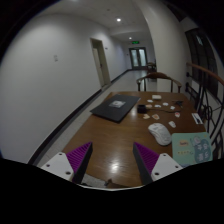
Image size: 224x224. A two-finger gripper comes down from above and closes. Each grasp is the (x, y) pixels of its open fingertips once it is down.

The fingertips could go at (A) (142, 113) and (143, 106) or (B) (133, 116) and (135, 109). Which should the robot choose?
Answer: A

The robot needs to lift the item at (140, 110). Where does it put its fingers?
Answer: [[135, 109], [147, 110]]

